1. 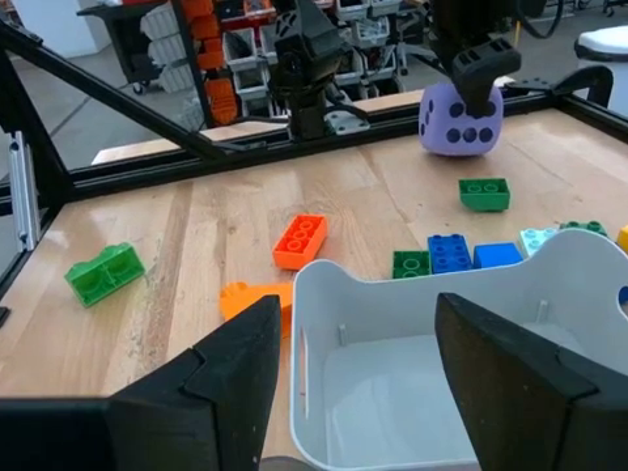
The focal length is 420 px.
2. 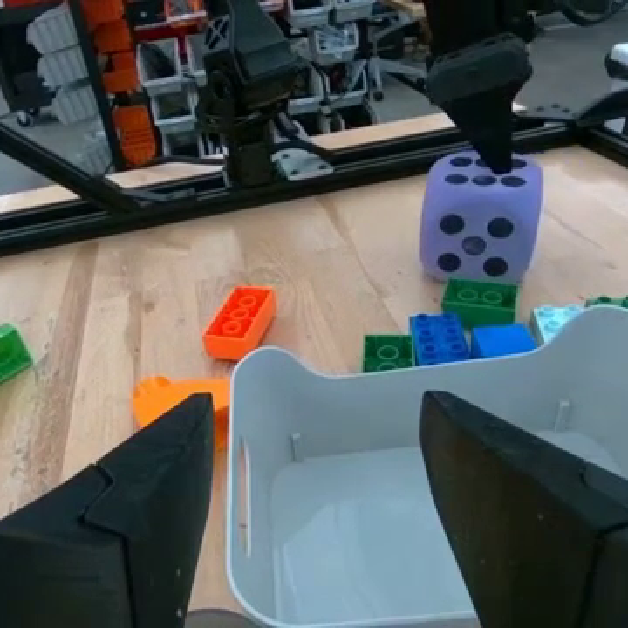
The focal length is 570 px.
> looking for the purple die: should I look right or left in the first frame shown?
right
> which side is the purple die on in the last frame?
right
